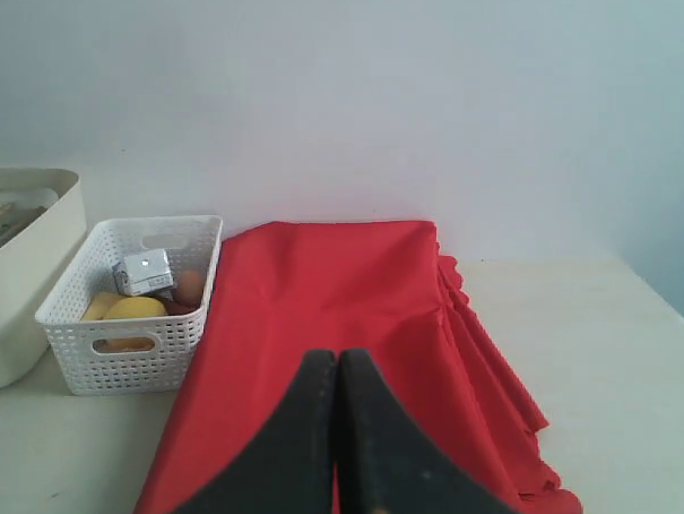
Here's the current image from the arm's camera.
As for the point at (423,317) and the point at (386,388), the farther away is the point at (423,317).
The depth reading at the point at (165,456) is 419 millimeters.
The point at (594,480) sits 450 millimeters from the camera.
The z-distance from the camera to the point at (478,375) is 539 millimeters.
